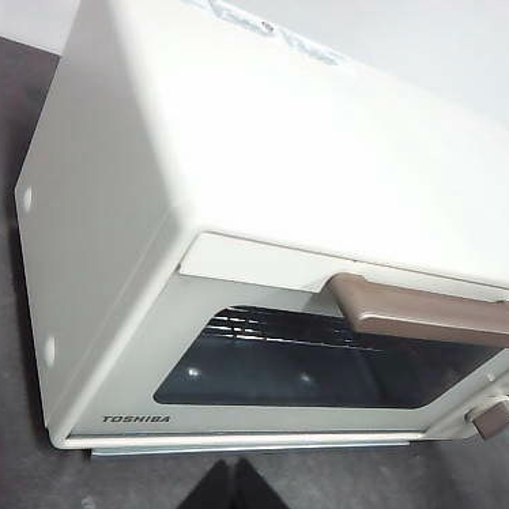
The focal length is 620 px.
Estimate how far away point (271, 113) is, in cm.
31.3
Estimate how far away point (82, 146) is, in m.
0.33
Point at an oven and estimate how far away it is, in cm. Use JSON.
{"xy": [305, 203], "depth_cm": 27.2}
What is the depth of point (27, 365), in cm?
40.2
